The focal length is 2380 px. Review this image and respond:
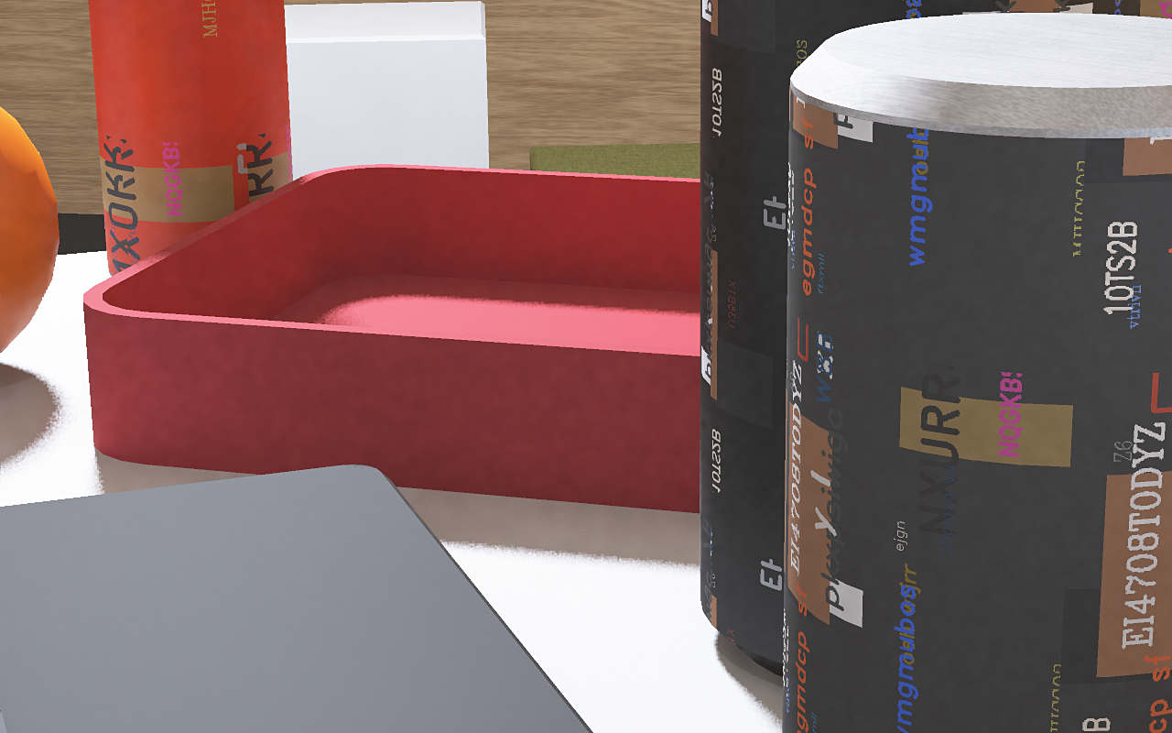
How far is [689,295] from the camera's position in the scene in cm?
64.3

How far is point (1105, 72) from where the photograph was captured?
27.8 centimetres

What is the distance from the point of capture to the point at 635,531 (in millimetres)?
480

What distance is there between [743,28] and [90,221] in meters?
3.294

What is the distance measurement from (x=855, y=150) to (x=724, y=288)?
0.380ft

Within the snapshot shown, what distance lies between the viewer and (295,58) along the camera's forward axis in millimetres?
2148

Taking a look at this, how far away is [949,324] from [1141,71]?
0.037 m

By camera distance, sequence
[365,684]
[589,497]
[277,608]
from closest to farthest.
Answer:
[365,684]
[277,608]
[589,497]

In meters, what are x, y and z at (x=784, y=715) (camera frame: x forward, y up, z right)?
(0.323, -0.047, 0.027)

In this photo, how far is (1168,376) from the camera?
27.5cm

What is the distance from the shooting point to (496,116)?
3.469 m

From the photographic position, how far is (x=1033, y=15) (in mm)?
322

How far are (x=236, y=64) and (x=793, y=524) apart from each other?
36.7cm

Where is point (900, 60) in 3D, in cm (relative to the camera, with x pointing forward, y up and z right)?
(28.8, 3.7, 3.8)

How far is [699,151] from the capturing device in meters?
2.628

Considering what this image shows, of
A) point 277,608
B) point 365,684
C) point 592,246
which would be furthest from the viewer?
point 592,246

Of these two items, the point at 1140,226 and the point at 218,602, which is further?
the point at 218,602

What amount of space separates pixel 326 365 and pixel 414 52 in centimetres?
167.4

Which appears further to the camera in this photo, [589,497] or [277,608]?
[589,497]

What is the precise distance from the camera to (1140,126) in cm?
26.6

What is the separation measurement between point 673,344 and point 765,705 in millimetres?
207

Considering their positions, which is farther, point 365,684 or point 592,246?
point 592,246

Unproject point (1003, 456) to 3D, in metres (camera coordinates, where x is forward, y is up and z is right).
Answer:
(0.279, -0.011, 0.049)
